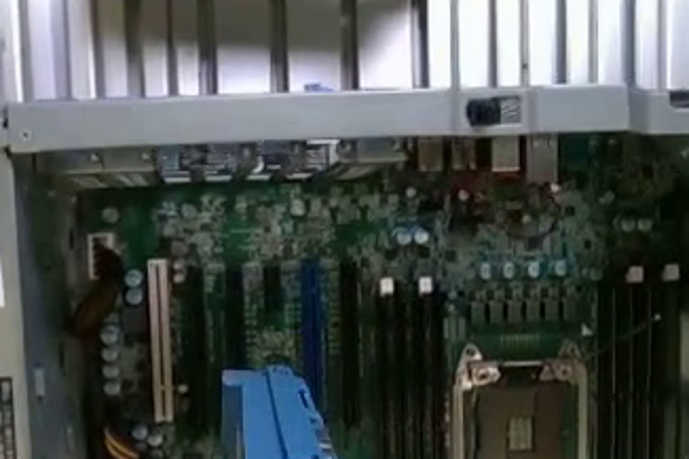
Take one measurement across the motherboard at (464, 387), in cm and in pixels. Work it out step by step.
Real size ≈ 32.4 cm
Edges: (96, 387), (675, 387)
Size in pixels = 675 - 96 = 579 px
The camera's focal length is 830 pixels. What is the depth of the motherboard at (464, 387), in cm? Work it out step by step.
Depth = focal length · real size / size in pixels = 830 · 32.4 / 579 = 46.4 cm
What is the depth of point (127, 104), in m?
0.293
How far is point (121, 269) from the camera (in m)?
0.393
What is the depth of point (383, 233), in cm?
45.4
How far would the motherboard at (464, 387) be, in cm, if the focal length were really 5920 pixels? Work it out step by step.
Depth = focal length · real size / size in pixels = 5920 · 32.4 / 579 = 331.3 cm
